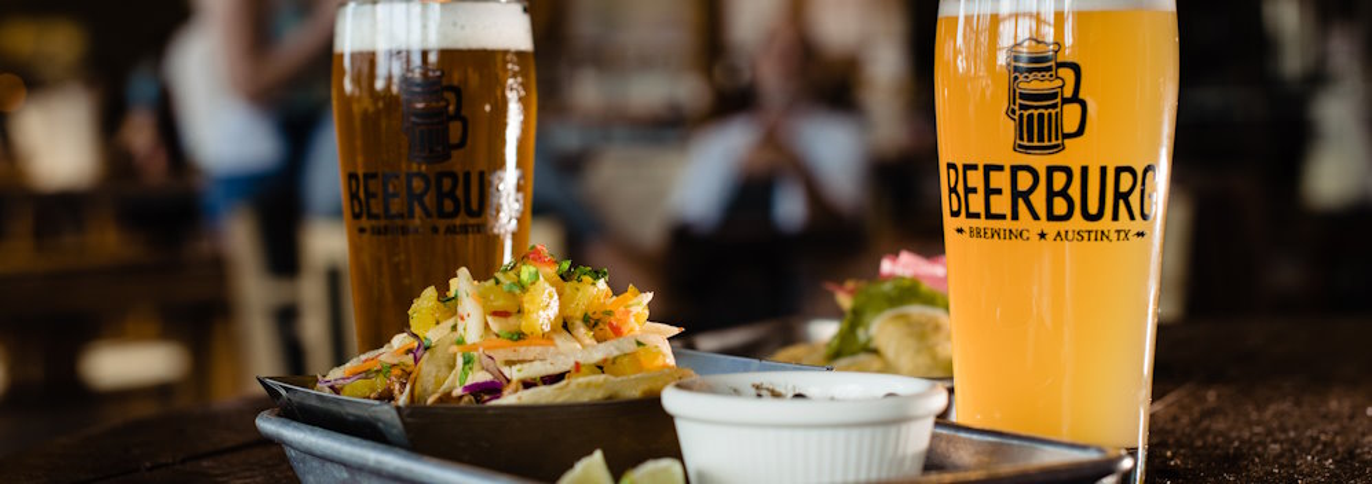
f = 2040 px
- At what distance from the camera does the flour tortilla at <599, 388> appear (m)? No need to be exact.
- 0.65 m
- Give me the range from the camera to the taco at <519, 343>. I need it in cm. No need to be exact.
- 68 cm
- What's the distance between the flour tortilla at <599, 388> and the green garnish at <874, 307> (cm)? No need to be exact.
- 31 cm
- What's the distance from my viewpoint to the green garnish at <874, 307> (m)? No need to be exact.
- 0.94 m
